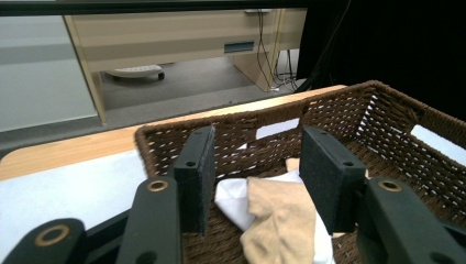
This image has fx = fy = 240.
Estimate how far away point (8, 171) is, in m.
0.368
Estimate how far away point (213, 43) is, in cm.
147.4
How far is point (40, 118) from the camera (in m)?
1.291
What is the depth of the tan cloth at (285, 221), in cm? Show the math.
True size ≈ 6.9 cm
Endpoints: (253, 220), (314, 222)
Size in pixels = √((314 − 253)² + (222 − 220)²) = 61 px
Depth = focal length × true size ÷ size in pixels = 240 × 6.9 ÷ 61 = 27.1 cm
